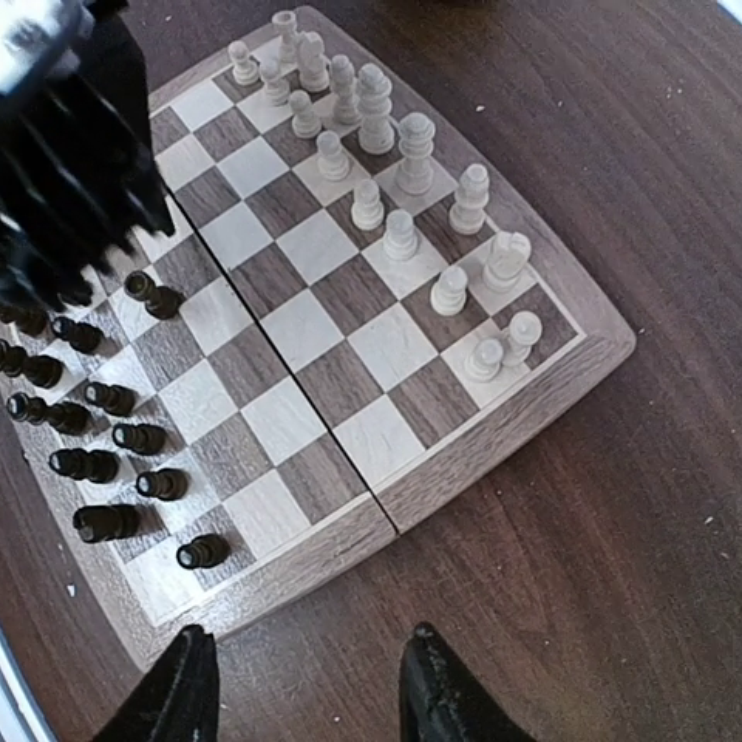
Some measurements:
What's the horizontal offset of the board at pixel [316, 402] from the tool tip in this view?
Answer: 0.006 m to the right
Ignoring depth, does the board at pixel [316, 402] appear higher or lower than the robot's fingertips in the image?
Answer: higher
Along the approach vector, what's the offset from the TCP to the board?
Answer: 0.142 m
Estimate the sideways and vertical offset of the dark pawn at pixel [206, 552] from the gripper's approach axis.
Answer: 0.041 m to the left / 0.070 m down
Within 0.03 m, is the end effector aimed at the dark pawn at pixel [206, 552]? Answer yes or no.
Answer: no
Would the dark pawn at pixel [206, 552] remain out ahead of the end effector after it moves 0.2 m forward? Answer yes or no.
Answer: no
